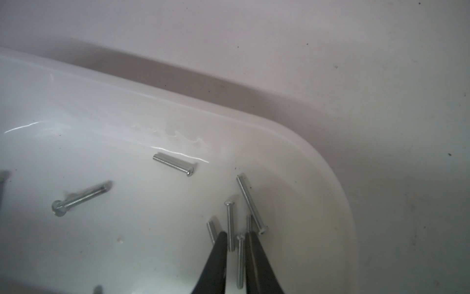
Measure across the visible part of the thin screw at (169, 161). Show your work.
True size ≈ 3.4 cm
Edges: (155, 154), (193, 173)
Size in the image = √((193 - 155)² + (173 - 154)²) = 42 px
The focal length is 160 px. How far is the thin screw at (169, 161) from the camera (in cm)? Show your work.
Distance from the camera = focal length × true size / size in the image = 160 × 3.4 / 42 = 13.0 cm
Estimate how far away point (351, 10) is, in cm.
19.7
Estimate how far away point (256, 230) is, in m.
0.126
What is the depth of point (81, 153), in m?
0.127
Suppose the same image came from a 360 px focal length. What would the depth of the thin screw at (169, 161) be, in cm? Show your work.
Distance from the camera = focal length × true size / size in the image = 360 × 3.4 / 42 = 29.1 cm
